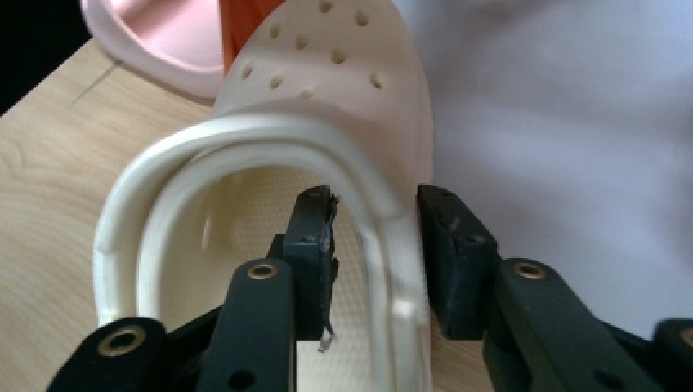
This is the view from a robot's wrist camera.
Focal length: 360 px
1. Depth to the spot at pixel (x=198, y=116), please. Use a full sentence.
From the viewpoint of this photo, the spot at pixel (x=198, y=116) is 0.270 metres away.
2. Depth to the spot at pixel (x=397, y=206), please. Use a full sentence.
From the viewpoint of this photo, the spot at pixel (x=397, y=206) is 0.081 metres away.
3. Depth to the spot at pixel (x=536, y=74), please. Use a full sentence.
From the viewpoint of this photo, the spot at pixel (x=536, y=74) is 0.211 metres away.
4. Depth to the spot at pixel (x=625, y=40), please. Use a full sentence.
From the viewpoint of this photo, the spot at pixel (x=625, y=40) is 0.212 metres away.
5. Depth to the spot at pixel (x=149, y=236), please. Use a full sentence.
From the viewpoint of this photo, the spot at pixel (x=149, y=236) is 0.098 metres away.
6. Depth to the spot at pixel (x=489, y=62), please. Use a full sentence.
From the viewpoint of this photo, the spot at pixel (x=489, y=62) is 0.224 metres away.
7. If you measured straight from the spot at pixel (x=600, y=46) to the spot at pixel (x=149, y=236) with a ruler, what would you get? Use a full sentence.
In the real scene, the spot at pixel (x=600, y=46) and the spot at pixel (x=149, y=236) are separated by 0.258 metres, point to point.
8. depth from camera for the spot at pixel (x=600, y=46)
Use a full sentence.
From the lens, the spot at pixel (x=600, y=46) is about 0.213 metres away.
